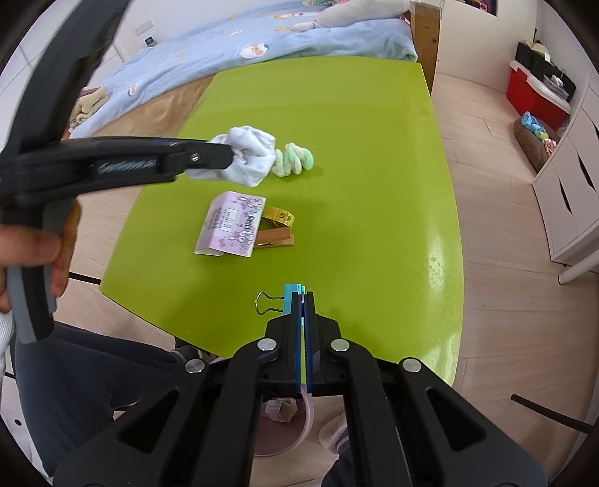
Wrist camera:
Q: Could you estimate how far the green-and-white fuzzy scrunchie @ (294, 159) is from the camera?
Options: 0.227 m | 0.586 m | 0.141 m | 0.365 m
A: 0.227 m
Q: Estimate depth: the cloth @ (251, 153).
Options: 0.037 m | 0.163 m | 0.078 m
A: 0.163 m
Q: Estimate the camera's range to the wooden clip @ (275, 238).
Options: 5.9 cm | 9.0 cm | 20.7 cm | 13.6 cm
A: 20.7 cm
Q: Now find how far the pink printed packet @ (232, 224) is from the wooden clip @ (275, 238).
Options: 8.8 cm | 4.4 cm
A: 4.4 cm
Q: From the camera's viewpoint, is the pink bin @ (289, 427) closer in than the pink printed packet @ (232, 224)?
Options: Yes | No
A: No
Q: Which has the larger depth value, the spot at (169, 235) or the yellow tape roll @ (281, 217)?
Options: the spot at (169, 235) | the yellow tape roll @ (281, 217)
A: the spot at (169, 235)
